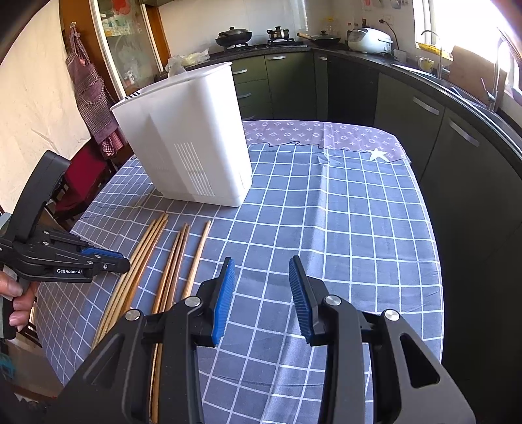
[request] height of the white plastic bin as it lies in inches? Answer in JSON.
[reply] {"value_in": 6.2}
